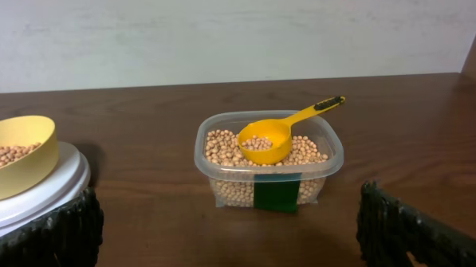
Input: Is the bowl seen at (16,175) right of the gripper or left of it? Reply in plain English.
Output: Should be left.
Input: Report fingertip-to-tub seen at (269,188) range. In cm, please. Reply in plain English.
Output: Around 18.3cm, I'd say.
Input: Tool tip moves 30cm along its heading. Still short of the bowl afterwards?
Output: no
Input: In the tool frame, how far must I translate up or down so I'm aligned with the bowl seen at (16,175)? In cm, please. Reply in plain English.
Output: You'd move 8.5cm down.
